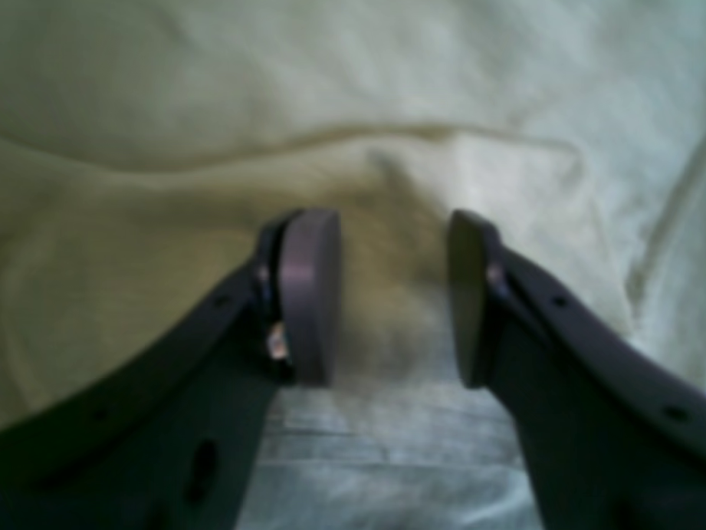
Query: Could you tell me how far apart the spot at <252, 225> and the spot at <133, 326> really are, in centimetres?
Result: That's roughly 4.6cm.
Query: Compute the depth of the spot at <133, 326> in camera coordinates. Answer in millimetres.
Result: I'd estimate 132mm.
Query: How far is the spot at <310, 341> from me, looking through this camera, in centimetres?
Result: About 9.2cm from the camera.
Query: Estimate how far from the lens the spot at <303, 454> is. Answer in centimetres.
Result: Close to 13.5cm.
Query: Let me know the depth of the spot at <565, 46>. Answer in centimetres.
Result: About 13.3cm from the camera.
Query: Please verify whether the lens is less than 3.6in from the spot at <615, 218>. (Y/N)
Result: N
